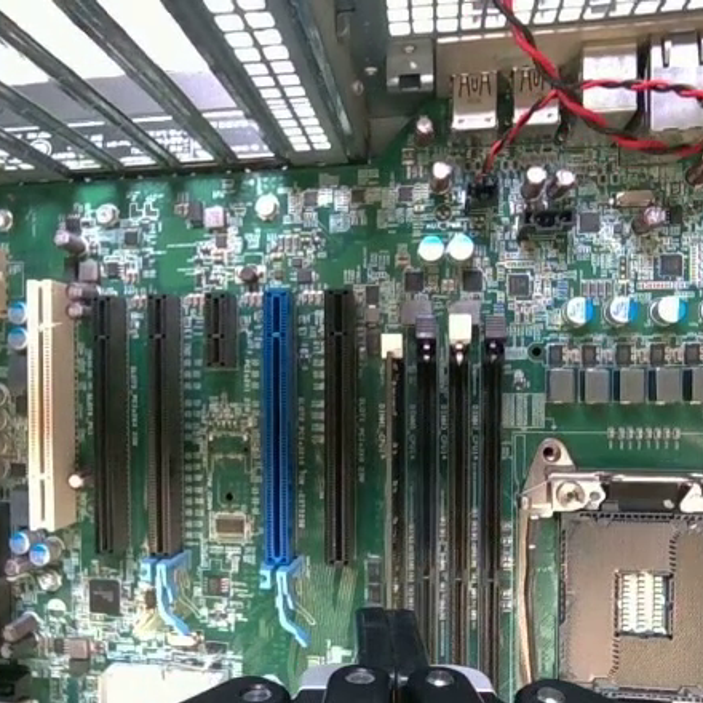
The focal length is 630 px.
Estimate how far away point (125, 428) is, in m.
0.223
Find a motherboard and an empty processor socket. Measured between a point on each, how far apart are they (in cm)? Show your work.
Motherboard: at (226, 478), depth ≈ 22.0 cm
Empty processor socket: at (649, 601), depth ≈ 19.7 cm
Difference in the image plane ≈ 14.2 cm
Depth difference = 22.0 − 19.7 = 2.3 cm
Total distance = √(difference in the image plane² + depth difference²) = √(14.2² + 2.3²) = 14.4 cm
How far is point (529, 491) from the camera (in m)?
0.202
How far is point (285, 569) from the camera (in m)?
0.203
